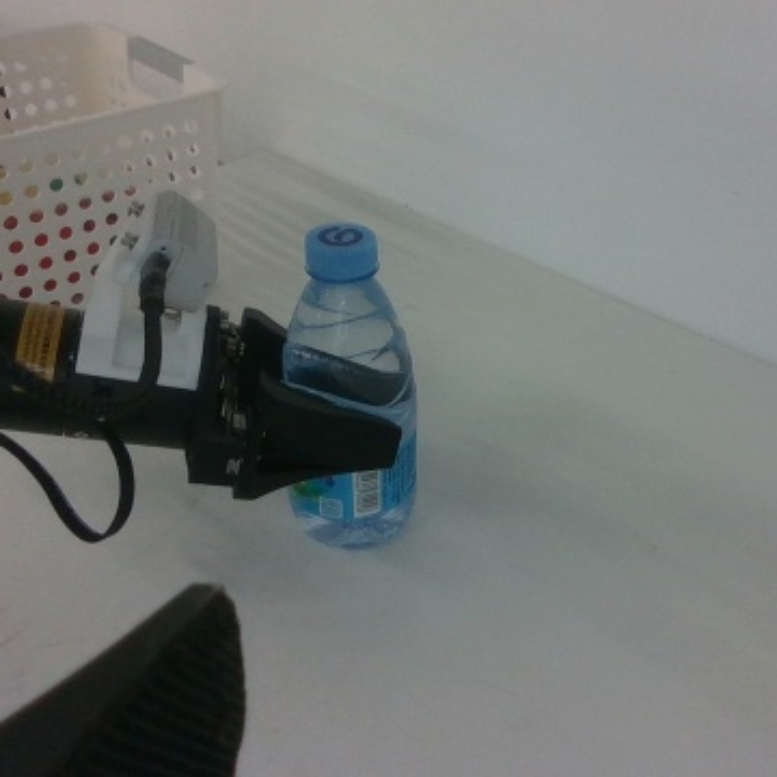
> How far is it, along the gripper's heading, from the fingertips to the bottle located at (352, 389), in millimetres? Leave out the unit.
316
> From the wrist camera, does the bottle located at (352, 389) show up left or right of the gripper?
left
